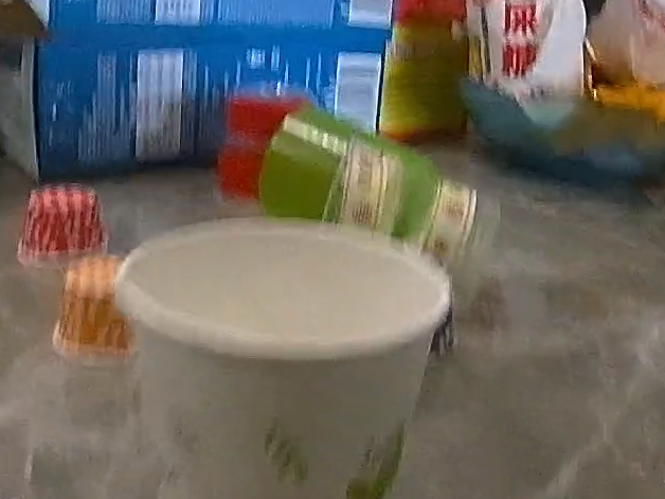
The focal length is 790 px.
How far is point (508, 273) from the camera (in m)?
0.422
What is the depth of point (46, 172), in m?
0.548
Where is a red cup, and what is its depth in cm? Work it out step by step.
Position in the image: (61, 217)
Opposite edges: (22, 227), (101, 218)
Apparent span = √((101 - 22)² + (227 - 218)²) = 80 px
Actual span ≈ 4.3 cm
Depth = focal length · actual span / apparent span = 790 · 4.3 / 80 = 42.5 cm
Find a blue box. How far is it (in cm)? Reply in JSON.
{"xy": [162, 6], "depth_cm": 53.6}
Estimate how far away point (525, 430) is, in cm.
26.7
